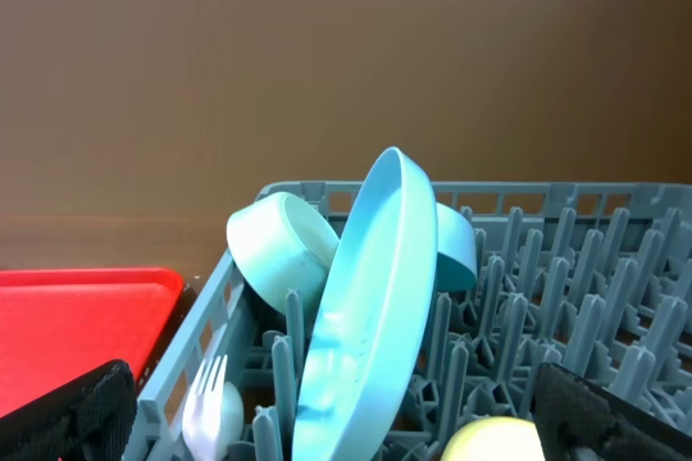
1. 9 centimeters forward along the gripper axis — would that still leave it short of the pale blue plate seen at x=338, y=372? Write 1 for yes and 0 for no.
1
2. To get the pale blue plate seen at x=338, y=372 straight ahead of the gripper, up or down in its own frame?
Down.
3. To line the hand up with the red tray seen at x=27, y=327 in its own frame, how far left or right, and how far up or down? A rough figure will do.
30 centimeters left, 19 centimeters down.
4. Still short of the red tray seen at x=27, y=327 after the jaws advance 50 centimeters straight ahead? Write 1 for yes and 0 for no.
0
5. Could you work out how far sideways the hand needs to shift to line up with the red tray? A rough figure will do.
30 centimeters left.
